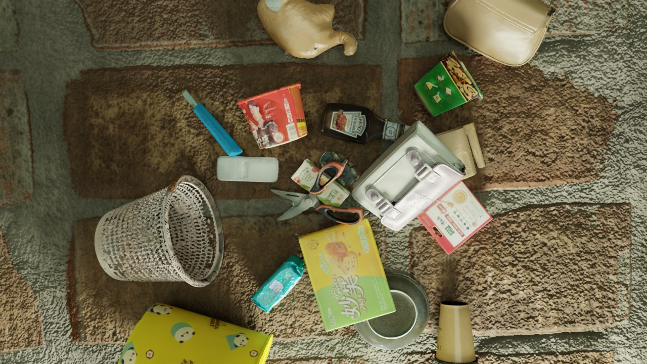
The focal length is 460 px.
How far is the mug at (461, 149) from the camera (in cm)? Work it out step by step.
Opposite edges: (454, 128), (470, 177)
Actual size ≈ 11.1 cm
Size in pixels = √((470 − 454)² + (177 − 128)²) = 52 px
Depth = focal length × actual size / size in pixels = 460 × 11.1 / 52 = 98.2 cm
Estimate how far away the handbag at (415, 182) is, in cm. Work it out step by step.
Opposite edges: (443, 143), (373, 214)
Actual size ≈ 20.6 cm
Size in pixels = √((443 − 373)² + (214 − 143)²) = 100 px
Depth = focal length × actual size / size in pixels = 460 × 20.6 / 100 = 94.8 cm
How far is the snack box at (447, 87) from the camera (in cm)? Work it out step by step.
Opposite edges: (451, 51), (482, 99)
Actual size ≈ 12.0 cm
Size in pixels = √((482 − 451)² + (99 − 51)²) = 57 px
Depth = focal length × actual size / size in pixels = 460 × 12.0 / 57 = 96.8 cm
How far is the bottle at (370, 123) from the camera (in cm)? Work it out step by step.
Opposite edges: (324, 113), (408, 128)
Actual size ≈ 18.3 cm
Size in pixels = √((408 − 324)² + (128 − 113)²) = 85 px
Depth = focal length × actual size / size in pixels = 460 × 18.3 / 85 = 99.0 cm
